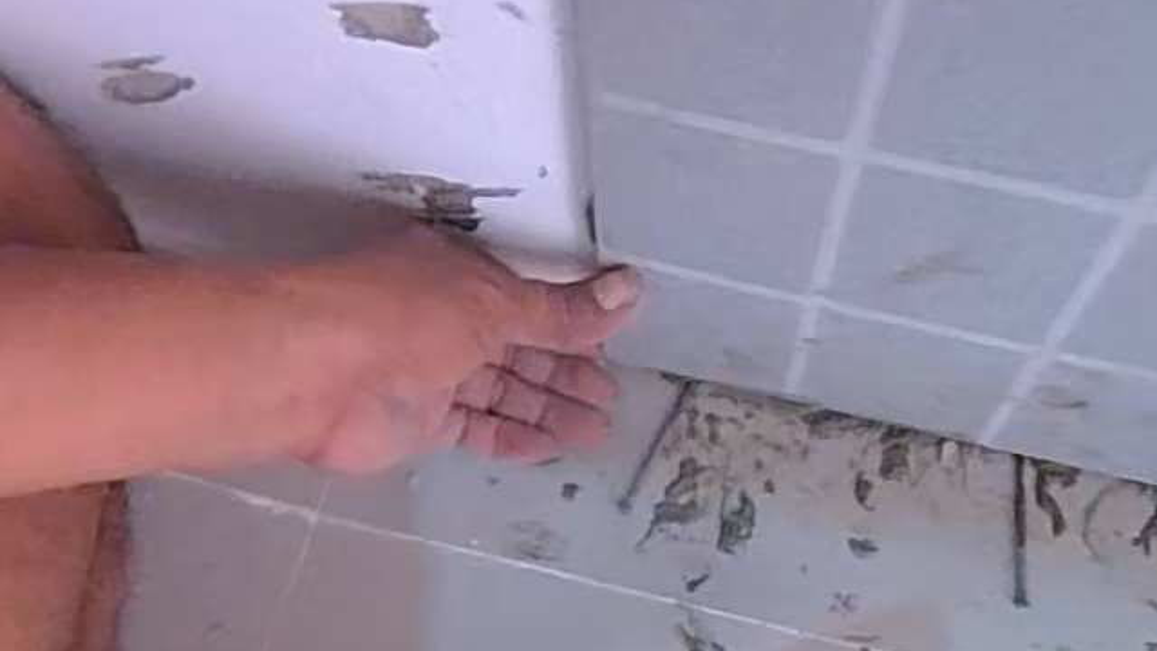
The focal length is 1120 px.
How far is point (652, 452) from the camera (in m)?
0.47
